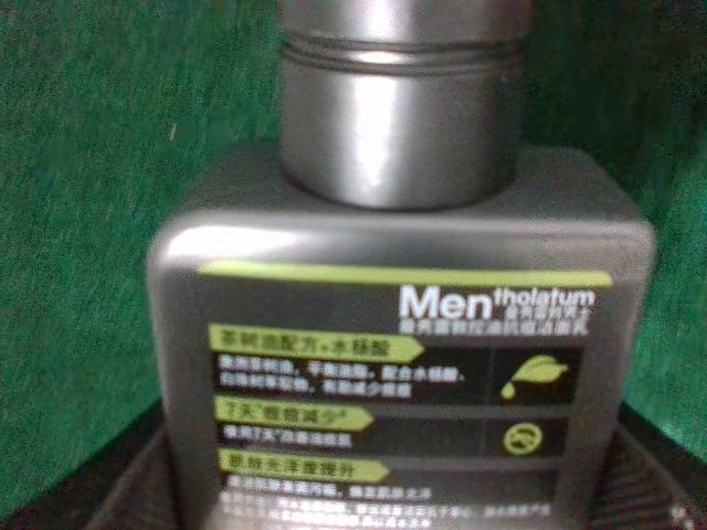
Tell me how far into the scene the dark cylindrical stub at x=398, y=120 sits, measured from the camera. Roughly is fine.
About 0.08m.

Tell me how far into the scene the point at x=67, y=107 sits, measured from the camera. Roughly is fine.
About 0.22m.

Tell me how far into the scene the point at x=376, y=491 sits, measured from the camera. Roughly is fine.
About 0.09m.

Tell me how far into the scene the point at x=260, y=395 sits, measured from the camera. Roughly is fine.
About 0.09m.

